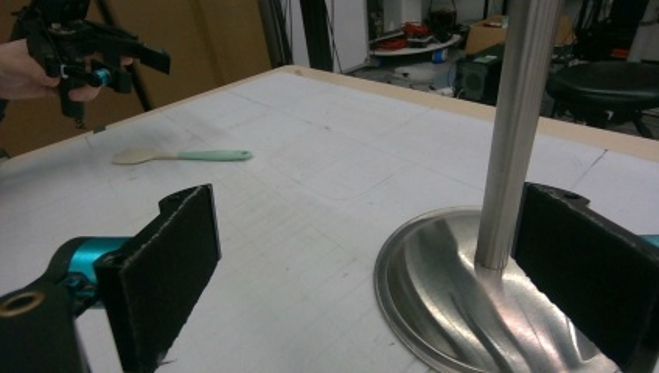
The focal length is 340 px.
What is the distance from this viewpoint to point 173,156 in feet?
1.447

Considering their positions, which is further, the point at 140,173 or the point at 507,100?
the point at 140,173

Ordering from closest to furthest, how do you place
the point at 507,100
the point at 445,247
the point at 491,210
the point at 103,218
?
the point at 507,100, the point at 491,210, the point at 445,247, the point at 103,218

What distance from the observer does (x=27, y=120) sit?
116.5 centimetres

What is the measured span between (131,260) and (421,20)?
3.181m

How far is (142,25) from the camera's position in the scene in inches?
51.55

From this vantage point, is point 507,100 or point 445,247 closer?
point 507,100

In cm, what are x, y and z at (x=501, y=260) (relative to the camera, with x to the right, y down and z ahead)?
(10.8, 4.7, 21.1)

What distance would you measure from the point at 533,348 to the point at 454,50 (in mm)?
2917

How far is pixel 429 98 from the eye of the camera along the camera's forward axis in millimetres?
494

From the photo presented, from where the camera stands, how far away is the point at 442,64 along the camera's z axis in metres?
2.565

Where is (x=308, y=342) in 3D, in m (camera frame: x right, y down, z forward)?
(-0.012, 0.093, 0.199)

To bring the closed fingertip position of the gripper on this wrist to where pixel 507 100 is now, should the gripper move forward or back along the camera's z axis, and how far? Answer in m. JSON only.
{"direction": "forward", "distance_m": 0.040}

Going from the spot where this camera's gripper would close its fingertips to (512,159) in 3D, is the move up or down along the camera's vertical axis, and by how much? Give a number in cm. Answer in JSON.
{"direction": "up", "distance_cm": 2.0}

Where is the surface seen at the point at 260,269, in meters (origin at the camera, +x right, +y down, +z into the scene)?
(-0.051, 0.063, 0.254)

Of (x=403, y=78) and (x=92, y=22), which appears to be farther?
(x=403, y=78)

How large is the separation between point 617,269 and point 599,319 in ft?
0.039

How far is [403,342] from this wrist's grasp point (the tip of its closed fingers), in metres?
0.117

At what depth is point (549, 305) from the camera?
188 millimetres

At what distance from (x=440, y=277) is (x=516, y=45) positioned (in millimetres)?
143

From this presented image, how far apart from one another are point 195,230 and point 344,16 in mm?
2751

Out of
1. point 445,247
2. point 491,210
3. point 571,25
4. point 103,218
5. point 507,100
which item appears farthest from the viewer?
point 571,25

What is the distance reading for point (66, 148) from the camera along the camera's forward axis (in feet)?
1.721

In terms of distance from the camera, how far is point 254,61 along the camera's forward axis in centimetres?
160.3

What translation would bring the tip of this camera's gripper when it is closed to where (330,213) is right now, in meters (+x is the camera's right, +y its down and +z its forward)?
(-0.008, 0.018, 0.185)

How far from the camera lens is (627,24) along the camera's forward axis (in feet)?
6.352

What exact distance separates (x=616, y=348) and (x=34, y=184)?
0.569 m
